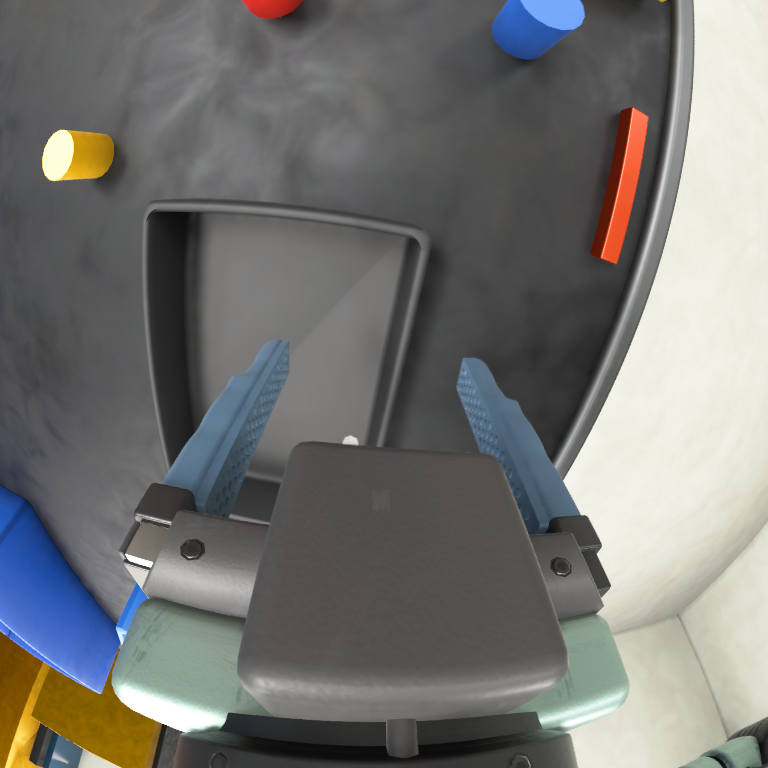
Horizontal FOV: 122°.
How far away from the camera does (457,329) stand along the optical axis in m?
0.273

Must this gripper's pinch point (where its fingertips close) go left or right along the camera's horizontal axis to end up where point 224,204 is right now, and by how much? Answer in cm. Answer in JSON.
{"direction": "left", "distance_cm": 8.6}

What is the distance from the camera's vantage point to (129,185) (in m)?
0.209

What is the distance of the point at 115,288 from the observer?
0.249 m

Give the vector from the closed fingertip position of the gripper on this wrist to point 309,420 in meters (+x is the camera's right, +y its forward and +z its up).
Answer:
(-0.060, 0.136, -0.040)

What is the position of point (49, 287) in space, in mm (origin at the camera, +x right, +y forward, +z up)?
(-335, 242, 97)

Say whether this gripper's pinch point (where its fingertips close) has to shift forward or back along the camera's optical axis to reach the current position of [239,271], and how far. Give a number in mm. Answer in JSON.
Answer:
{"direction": "forward", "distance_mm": 75}

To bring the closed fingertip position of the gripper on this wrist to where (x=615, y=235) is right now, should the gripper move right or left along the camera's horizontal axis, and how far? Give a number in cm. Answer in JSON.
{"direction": "right", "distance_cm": 17.7}

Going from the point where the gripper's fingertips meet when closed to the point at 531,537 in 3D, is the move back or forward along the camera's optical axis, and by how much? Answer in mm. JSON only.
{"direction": "back", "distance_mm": 105}

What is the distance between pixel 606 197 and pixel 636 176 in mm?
31

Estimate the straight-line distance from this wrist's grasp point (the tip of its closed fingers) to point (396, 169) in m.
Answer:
0.146

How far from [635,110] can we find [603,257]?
125 millimetres

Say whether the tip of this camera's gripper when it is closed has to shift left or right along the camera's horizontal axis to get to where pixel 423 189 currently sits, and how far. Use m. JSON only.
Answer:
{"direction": "right", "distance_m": 0.031}

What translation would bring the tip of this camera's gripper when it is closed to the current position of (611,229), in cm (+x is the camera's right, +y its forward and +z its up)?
(17.3, 4.6, 10.5)

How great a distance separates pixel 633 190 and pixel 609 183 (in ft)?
0.065

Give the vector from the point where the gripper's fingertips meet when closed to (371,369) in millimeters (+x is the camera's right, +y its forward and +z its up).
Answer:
(-6, 114, 2)

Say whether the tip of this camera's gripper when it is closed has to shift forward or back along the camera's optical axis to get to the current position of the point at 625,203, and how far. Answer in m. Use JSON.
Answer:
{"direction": "forward", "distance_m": 0.035}

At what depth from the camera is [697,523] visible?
182.0cm

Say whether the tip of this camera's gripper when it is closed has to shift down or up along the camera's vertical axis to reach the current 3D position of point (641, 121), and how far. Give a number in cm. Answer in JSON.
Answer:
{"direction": "up", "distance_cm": 18.8}

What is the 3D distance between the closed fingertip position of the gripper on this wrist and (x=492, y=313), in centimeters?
13.9
